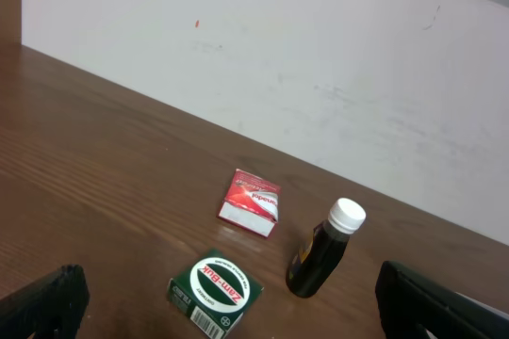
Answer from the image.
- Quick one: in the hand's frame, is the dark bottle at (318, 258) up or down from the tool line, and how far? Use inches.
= down 5.4
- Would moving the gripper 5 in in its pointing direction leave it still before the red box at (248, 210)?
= yes
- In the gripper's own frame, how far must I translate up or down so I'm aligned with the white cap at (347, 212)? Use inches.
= down 3.3
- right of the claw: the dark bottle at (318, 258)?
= yes
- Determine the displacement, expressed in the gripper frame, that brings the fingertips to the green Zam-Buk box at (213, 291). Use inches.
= left 0.4, down 5.2, forward 4.5
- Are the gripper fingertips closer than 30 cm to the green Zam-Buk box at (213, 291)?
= yes
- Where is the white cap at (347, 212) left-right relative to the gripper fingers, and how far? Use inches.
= right 4.4
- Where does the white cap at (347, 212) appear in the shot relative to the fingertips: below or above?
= above
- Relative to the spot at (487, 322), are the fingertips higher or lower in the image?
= higher
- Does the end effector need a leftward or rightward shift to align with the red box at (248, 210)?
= right
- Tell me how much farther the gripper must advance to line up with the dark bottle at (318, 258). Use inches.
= 6.3
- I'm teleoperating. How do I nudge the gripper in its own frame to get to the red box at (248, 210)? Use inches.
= right 1.1, down 5.2, forward 9.3
